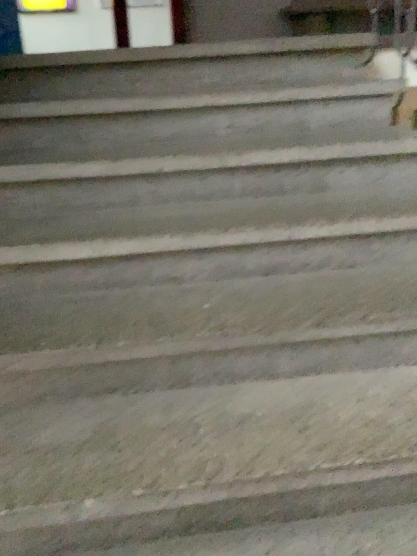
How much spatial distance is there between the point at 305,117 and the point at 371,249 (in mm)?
683

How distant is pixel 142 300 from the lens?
1531mm

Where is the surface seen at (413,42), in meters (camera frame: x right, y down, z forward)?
(0.78, -0.89, 2.20)

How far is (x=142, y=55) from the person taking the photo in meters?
2.27

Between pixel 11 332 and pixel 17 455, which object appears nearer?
pixel 17 455

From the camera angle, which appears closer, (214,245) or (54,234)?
(214,245)

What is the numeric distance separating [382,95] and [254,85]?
49 centimetres

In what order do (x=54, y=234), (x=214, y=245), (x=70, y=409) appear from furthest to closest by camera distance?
1. (x=54, y=234)
2. (x=214, y=245)
3. (x=70, y=409)

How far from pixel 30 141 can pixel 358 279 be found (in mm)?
1213

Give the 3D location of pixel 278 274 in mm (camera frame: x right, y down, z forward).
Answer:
(197, -11, 1627)

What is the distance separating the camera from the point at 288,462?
44.4 inches

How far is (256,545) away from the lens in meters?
1.14

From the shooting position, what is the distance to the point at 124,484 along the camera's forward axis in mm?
1079

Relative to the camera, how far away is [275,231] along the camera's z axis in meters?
1.62

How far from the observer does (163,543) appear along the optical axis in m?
1.15

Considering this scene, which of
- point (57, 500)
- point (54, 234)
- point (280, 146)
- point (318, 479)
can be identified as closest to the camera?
point (57, 500)

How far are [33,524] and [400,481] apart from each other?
0.76 metres

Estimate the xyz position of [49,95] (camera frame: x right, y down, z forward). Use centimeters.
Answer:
(-61, -69, 217)

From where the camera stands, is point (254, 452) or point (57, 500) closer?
point (57, 500)

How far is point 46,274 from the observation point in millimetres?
1652

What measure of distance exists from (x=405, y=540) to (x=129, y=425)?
2.02 ft

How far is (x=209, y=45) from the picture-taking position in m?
2.34

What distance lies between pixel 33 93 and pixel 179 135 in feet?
2.13
